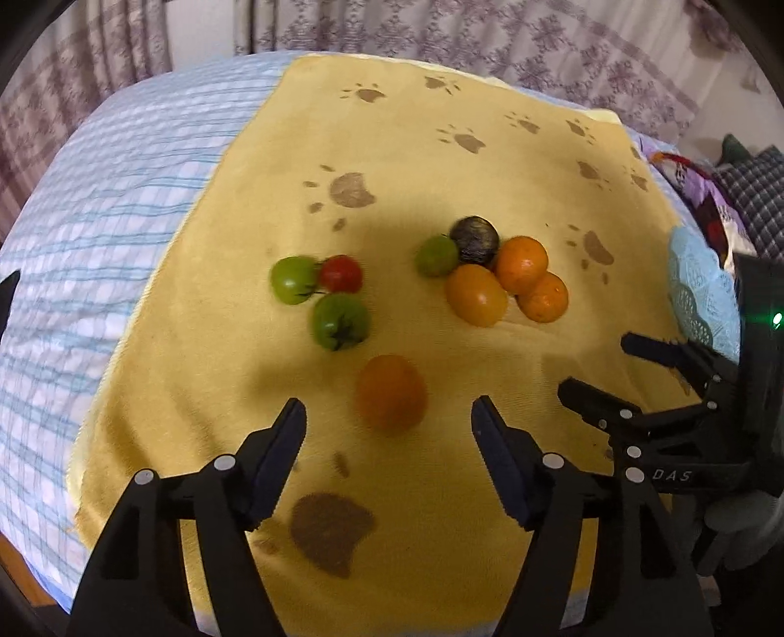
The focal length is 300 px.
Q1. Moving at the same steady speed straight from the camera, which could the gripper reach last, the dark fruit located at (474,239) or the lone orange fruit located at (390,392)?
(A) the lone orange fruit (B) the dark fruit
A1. (B) the dark fruit

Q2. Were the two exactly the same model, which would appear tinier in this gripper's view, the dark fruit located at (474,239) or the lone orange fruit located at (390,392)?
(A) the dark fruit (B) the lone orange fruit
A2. (A) the dark fruit

